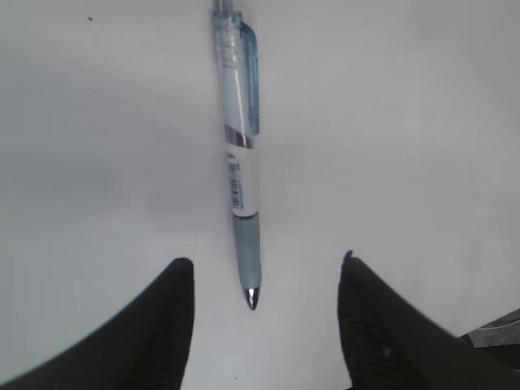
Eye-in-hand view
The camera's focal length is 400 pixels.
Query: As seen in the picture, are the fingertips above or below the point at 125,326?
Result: above
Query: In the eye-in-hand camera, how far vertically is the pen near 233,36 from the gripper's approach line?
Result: 0.070 m up
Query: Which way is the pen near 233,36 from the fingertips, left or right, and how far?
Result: 0.012 m left
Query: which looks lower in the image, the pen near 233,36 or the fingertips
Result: the fingertips
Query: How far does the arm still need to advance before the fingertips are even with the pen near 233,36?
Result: 0.056 m
